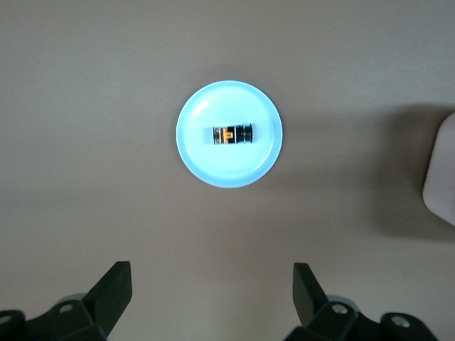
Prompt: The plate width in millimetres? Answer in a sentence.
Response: From the image, the width of the plate is estimated at 187 mm.

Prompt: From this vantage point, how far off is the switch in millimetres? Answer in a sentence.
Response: The photo places the switch at a depth of 460 mm.

